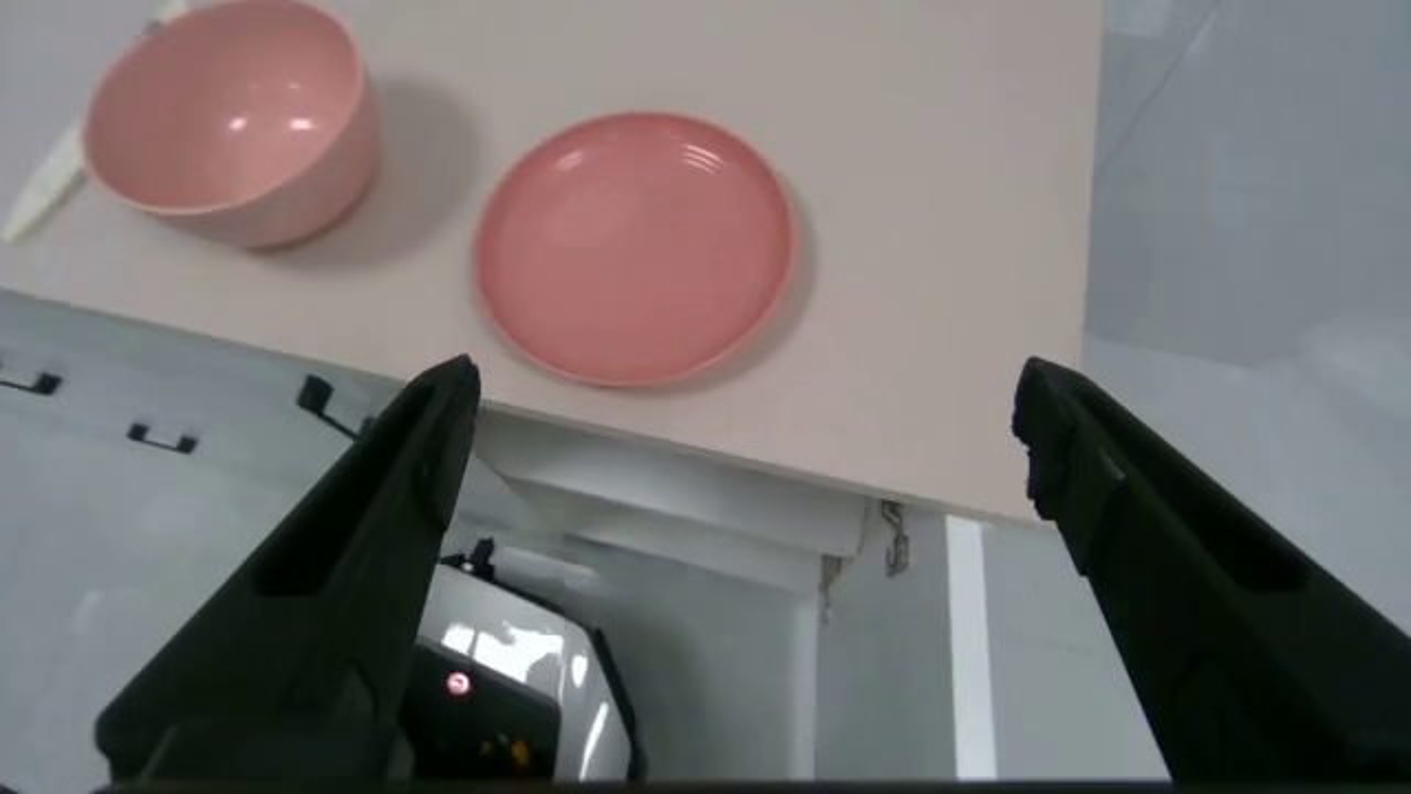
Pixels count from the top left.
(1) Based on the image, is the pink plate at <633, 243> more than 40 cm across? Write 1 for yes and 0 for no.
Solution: 0
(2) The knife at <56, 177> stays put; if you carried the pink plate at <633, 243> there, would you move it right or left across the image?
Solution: left
